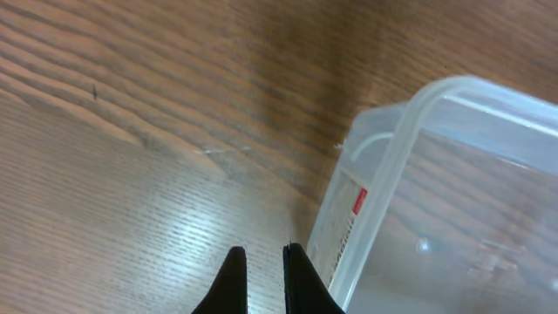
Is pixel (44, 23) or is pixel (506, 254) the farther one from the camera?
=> pixel (506, 254)
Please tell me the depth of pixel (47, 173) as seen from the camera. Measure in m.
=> 0.190 metres
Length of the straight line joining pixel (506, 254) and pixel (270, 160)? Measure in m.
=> 0.203 metres
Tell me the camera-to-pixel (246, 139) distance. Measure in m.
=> 0.196 metres
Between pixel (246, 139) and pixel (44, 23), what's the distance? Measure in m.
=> 0.146 metres
